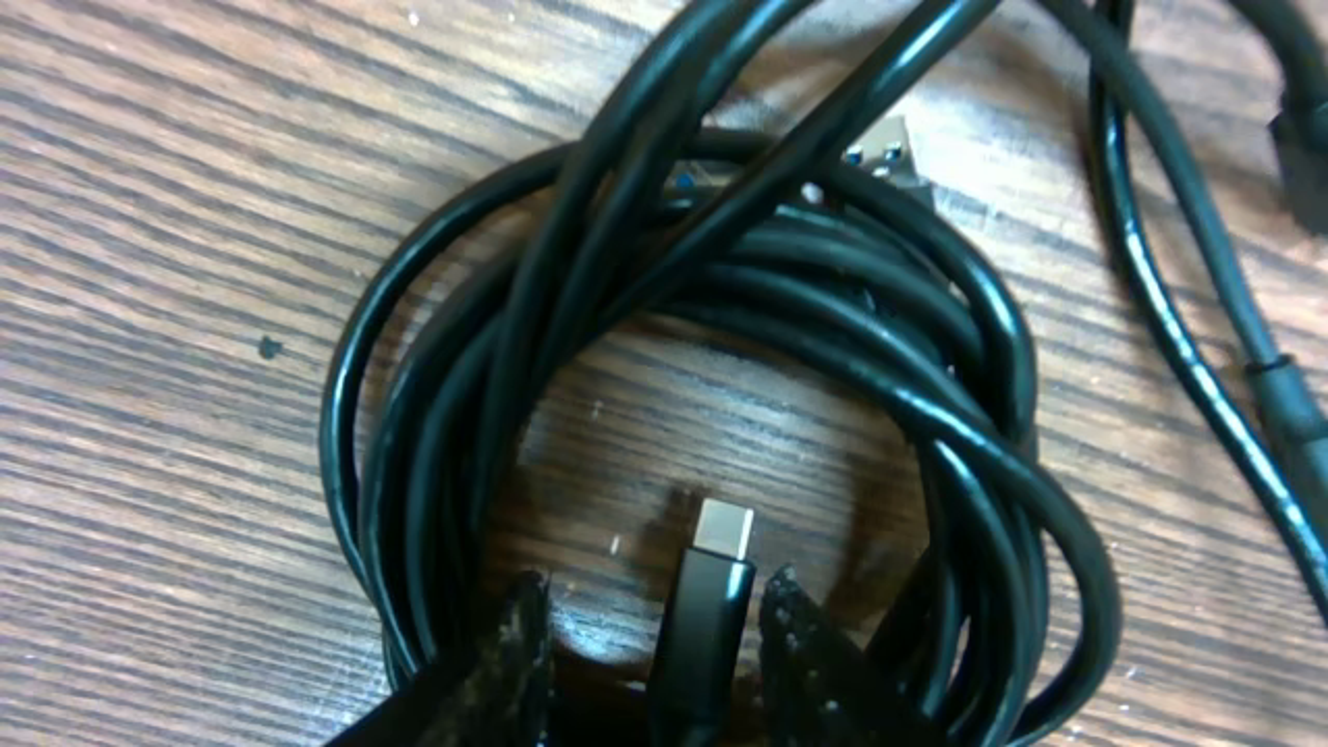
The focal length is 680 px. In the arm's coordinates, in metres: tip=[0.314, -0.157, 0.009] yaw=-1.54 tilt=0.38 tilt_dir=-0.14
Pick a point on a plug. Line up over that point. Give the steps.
Plug: pixel (689, 687)
Going straight down, the gripper lands at: (657, 599)
Gap right in the picture ≈ 0.005 m
Gap up in the picture ≈ -0.012 m
Picture right, in the arm's axes = (cos(yaw), sin(yaw)) = (cos(-1.54), sin(-1.54)) = (0.031, -1.000)
Picture up, in the arm's axes = (-sin(yaw), cos(yaw)) = (1.000, 0.031)
Move = gap right · picture right + gap up · picture up = 0.005 · (0.031, -1.000) + (-0.012) · (1.000, 0.031) = (-0.012, -0.005) m
New position = tip + move = (0.314, -0.157) + (-0.012, -0.005) = (0.302, -0.162) m
Length of the move = √((-0.012)² + (-0.005)²) = 0.013 m
Already lined up (within 0.02 m)? 0.013 < 0.02, so yes
